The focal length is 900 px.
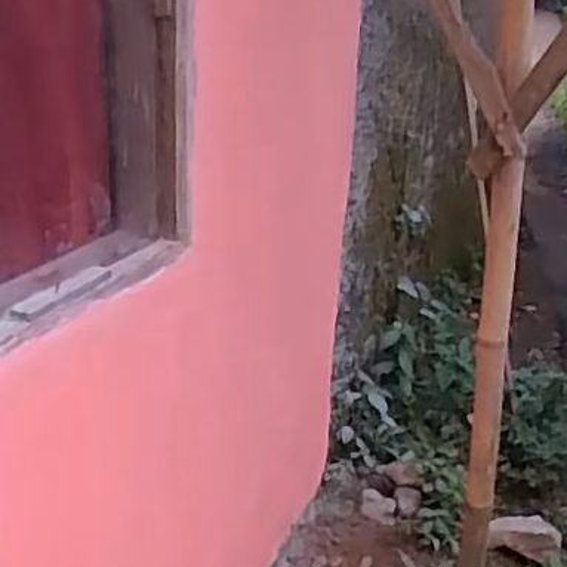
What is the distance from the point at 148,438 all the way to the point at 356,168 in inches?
43.78

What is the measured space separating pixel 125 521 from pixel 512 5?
1.088 metres

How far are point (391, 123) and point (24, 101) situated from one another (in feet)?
5.018

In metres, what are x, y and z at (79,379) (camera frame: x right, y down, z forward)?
(-0.273, 0.130, 1.234)

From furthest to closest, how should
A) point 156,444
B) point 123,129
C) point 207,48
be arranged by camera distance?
point 207,48, point 156,444, point 123,129

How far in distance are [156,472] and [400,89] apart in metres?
1.460

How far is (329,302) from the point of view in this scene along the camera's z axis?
6.996 feet

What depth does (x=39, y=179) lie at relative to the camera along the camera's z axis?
45.62 inches

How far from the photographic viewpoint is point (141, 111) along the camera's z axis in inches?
51.69

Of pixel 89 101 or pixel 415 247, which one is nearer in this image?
pixel 89 101

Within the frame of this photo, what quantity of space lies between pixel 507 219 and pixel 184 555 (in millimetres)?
844

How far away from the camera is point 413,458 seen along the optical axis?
2.480m

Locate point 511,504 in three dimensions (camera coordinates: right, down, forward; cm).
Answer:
(64.1, 62.1, 248.2)

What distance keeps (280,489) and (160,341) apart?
2.325ft

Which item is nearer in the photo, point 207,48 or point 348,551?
point 207,48

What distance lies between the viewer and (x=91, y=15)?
4.101ft

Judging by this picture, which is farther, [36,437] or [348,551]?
[348,551]

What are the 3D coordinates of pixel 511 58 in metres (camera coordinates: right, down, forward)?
(0.401, -0.395, 1.579)

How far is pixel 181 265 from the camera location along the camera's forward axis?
4.583ft

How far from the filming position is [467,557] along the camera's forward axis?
1.971 metres

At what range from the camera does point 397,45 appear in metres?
2.340

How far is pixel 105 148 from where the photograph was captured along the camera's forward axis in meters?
1.293

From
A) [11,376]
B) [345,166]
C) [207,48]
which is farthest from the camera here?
[345,166]
